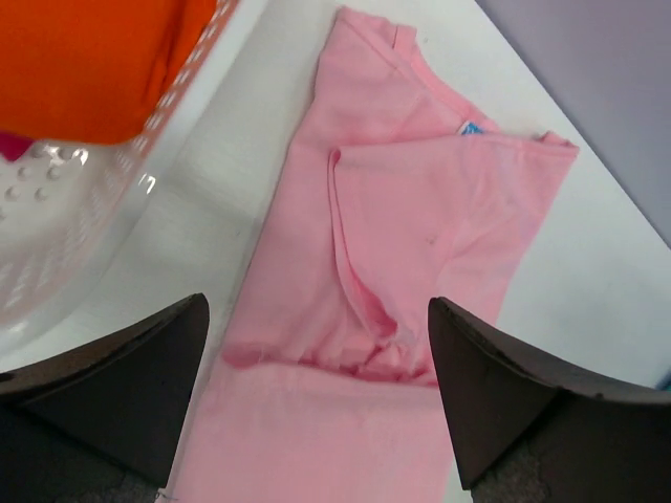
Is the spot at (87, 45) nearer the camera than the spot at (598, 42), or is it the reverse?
the spot at (87, 45)
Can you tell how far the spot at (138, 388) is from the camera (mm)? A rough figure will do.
96 mm
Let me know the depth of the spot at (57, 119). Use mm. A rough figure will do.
170 mm
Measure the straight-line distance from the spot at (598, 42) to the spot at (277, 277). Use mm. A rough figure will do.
288 mm
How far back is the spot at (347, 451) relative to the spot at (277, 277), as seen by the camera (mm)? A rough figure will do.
53 mm
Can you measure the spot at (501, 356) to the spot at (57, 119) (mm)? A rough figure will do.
190 mm
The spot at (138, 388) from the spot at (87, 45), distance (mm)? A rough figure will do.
150 mm
